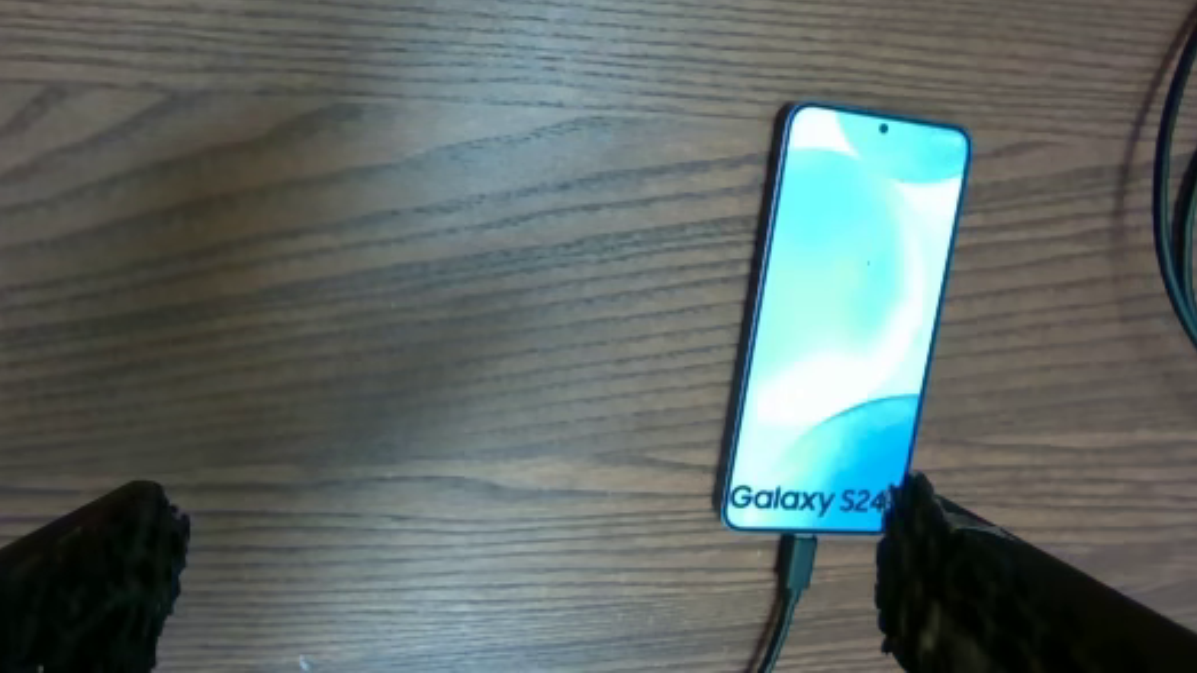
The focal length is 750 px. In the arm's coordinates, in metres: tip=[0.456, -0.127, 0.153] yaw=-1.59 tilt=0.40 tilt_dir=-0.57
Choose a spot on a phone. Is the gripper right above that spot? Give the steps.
Phone: at (866, 184)
Going straight down, the gripper lands at: (436, 306)
Error right in the image ≈ 0.152 m
Error up in the image ≈ 0.041 m
Image right, in the arm's axes = (cos(yaw), sin(yaw)) = (cos(-1.59), sin(-1.59)) = (-0.019, -1.000)
Image up, in the arm's axes = (-sin(yaw), cos(yaw)) = (1.000, -0.019)
Move = error right × image right + error up × image up = 0.152 × (-0.019, -1.000) + 0.041 × (1.000, -0.019) = (0.038, -0.153) m
Goal = tip + move = (0.456, -0.127) + (0.038, -0.153) = (0.494, -0.280) m
Distance to move = √(0.038² + (-0.153)²) = 0.158 m
Lined up (within 0.02 m)? 0.158 ≥ 0.02, so no
